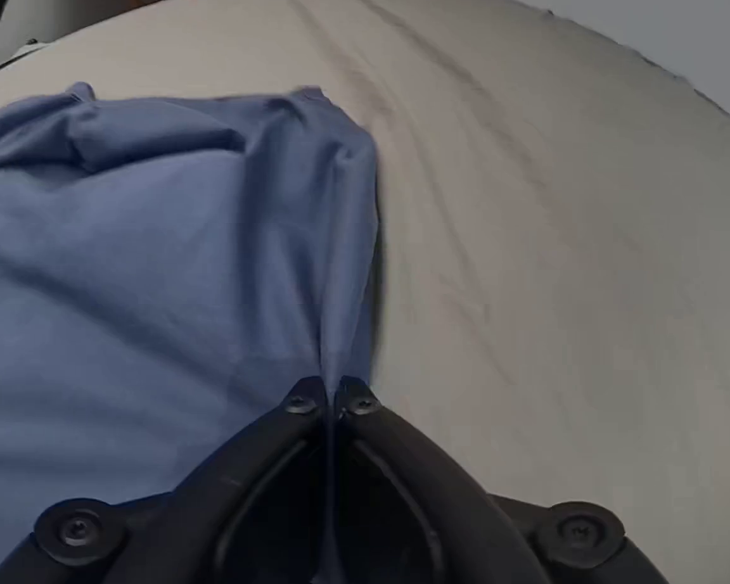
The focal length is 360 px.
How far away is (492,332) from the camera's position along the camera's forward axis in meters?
0.157

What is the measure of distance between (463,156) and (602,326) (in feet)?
0.453

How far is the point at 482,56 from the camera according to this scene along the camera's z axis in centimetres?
37.7

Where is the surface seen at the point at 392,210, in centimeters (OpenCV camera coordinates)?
(1.5, -4.3, 18.8)

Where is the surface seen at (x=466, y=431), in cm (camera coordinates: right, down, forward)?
(4.0, 5.5, 13.4)

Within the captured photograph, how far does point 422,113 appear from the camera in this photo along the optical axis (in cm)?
25.3

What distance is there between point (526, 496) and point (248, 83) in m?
0.325

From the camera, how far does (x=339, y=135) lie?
0.201 meters

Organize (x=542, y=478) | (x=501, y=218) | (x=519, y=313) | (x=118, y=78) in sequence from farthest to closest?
1. (x=118, y=78)
2. (x=501, y=218)
3. (x=519, y=313)
4. (x=542, y=478)

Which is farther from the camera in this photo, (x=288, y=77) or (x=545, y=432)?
(x=288, y=77)

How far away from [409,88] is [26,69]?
1.608 feet

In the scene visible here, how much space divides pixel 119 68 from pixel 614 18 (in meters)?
1.269

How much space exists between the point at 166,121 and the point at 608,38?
125.2 cm

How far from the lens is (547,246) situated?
0.187m

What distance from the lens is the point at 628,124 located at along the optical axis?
13.40 inches

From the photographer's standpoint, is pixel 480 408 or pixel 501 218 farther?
pixel 501 218

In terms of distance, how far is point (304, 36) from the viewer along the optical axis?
13.34 inches

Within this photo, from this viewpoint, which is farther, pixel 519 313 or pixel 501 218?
pixel 501 218

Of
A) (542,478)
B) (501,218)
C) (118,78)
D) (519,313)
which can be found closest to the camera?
(542,478)

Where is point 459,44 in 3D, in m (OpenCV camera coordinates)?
(0.137, -0.323, 0.395)

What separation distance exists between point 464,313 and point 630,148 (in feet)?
1.018

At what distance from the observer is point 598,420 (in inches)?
5.34

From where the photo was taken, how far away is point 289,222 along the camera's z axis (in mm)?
164
